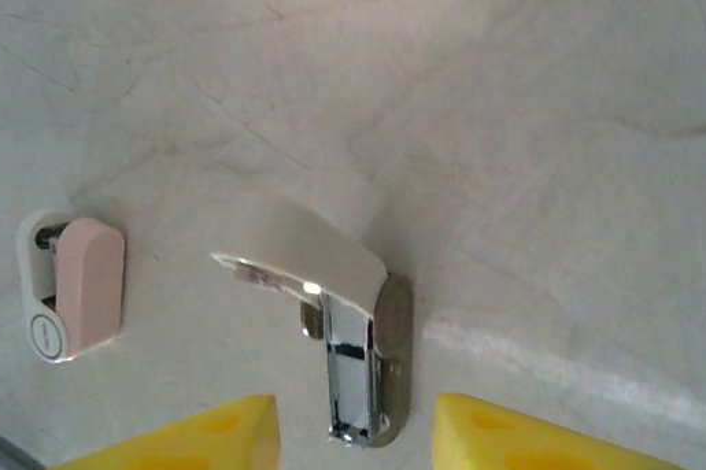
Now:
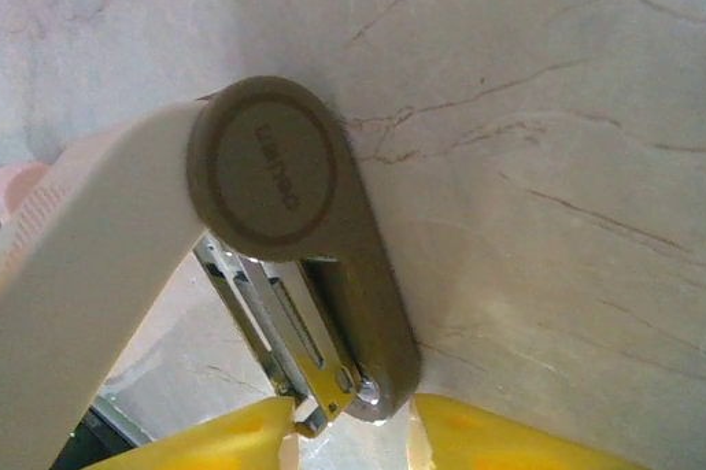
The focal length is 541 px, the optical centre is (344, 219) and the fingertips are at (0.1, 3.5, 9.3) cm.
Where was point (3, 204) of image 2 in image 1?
[79, 257]
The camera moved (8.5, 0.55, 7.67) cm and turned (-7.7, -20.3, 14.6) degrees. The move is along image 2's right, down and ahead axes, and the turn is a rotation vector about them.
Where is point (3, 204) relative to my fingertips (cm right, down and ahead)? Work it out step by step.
Match in image 1: (79, 257)
Lens distortion: small
Corrected for the turn = (79, 257) rotated by (7.7, 20.3, -14.6) degrees = (295, 220)
Parallax in x = 295 - 3 = 292 px
Pixels from centre = 295 - 344 = -49 px
Depth = (focal length * move right - pixels from centre * move ahead) / parallax = (541 * 8.5 - (-49) * 7.67) / 292 = (4598.5 - (-375.83)) / 292 = 4974.33 / 292 = 17.0 cm
Right of the camera = (x - centre x) * depth / focal length = (3 - 344) * 17.0 / 541 = -10.7 cm
Down from the camera = (y - centre y) * depth / focal length = (204 - 219) * 17.0 / 541 = -0.5 cm
Offset = (right, down, depth) - fingertips = (-10.7, -0.5, 17.0) - (0.1, 3.5, 9.3) = (-10.8, -4.0, 7.7) cm
Between the fingers? no
